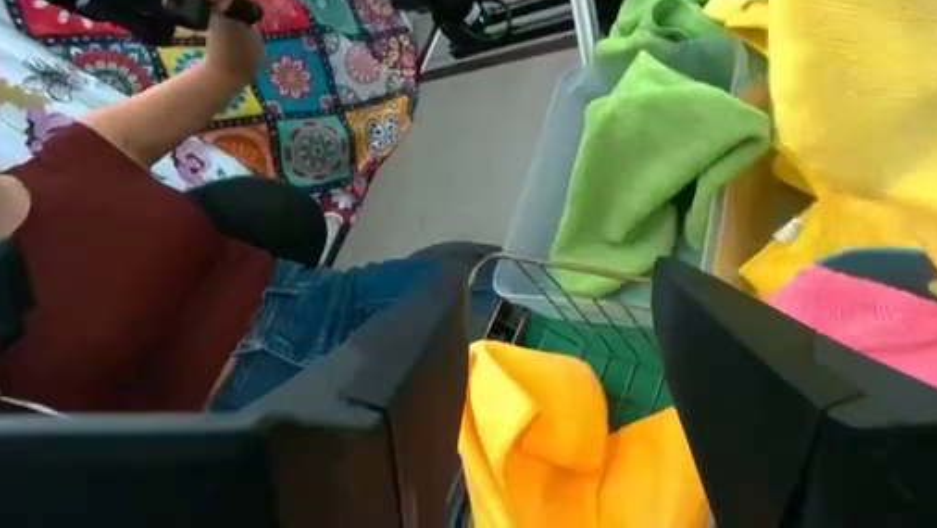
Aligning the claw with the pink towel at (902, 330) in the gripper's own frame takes 6.7 inches right and 3.7 inches down.
